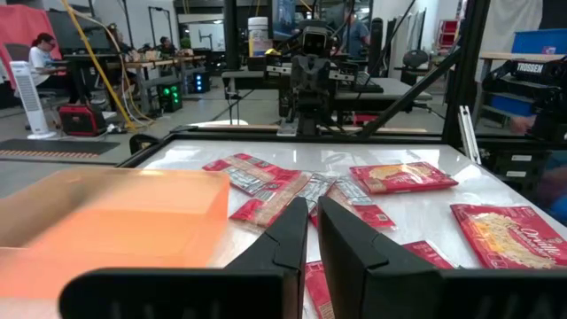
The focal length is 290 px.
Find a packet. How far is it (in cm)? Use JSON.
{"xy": [414, 176], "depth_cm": 51.6}
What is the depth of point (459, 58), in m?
0.653
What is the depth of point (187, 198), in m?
0.427
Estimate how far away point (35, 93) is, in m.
3.551
